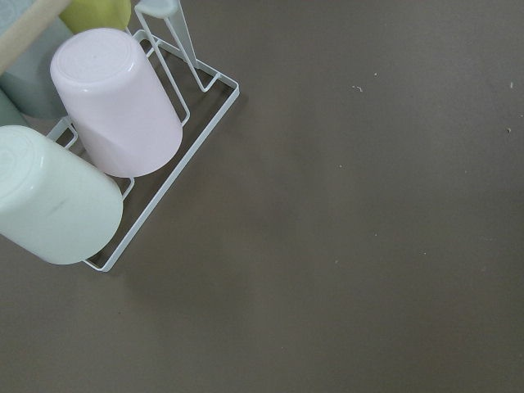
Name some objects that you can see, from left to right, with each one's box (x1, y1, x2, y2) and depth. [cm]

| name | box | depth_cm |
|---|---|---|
| white metal cup rack | [47, 0, 240, 272] | 36.3 |
| pink plastic cup | [51, 28, 183, 177] | 24.1 |

